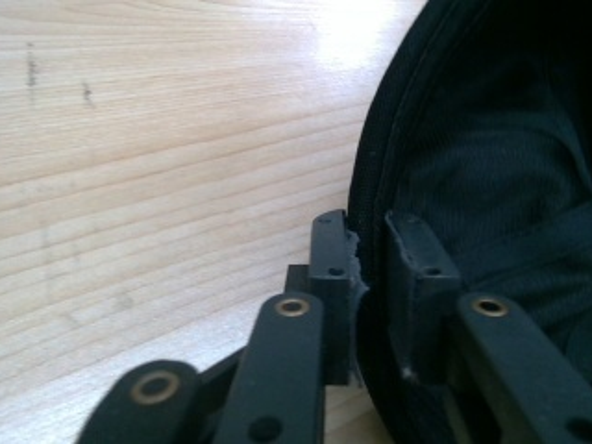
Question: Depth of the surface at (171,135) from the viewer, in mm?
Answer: That's 171 millimetres.

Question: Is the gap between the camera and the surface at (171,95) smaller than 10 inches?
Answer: Yes.

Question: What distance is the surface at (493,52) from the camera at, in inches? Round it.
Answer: Looks like 6 inches.

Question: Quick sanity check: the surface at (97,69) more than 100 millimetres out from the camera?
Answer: Yes.

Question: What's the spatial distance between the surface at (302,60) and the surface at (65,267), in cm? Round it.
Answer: I get 14 centimetres.

